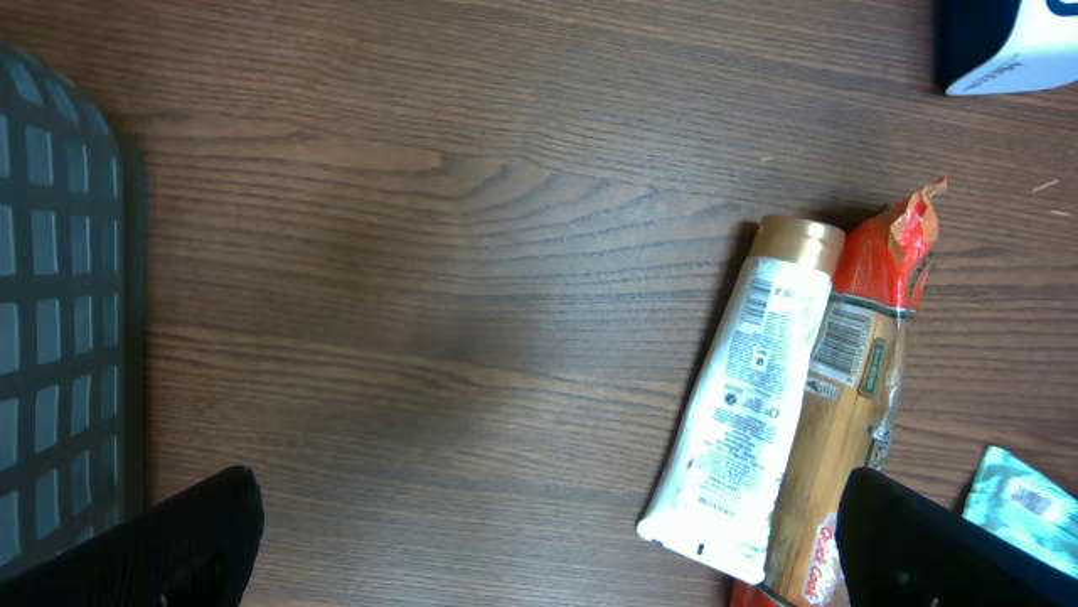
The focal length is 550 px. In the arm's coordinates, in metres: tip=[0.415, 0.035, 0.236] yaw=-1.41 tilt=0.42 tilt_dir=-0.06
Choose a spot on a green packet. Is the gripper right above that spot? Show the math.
Green packet: pixel (1019, 506)
Going straight down, the gripper lands at: (502, 343)
Gap right in the image ~ 0.343 m
Gap up in the image ~ -0.109 m
Image right, in the arm's axes = (cos(yaw), sin(yaw)) = (cos(-1.41), sin(-1.41)) = (0.160, -0.987)
Image up, in the arm's axes = (-sin(yaw), cos(yaw)) = (0.987, 0.160)
Move = gap right * image right + gap up * image up = 0.343 * (0.160, -0.987) + (-0.109) * (0.987, 0.160) = (-0.053, -0.356) m
New position = tip + move = (0.415, 0.035) + (-0.053, -0.356) = (0.362, -0.321) m
Distance to move = sqrt((-0.053)**2 + (-0.356)**2) = 0.360 m
Lined up (within 0.02 m)? 0.360 >= 0.02, so no
